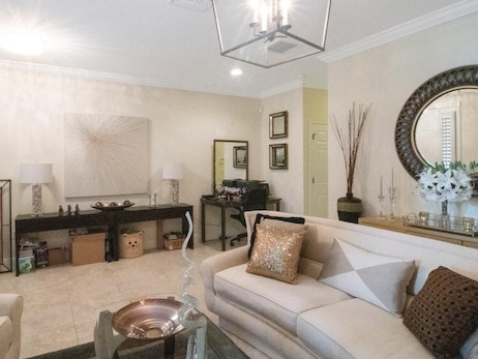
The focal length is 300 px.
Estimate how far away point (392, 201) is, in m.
3.11
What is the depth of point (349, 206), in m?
3.37
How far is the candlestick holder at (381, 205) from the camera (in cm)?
322.3
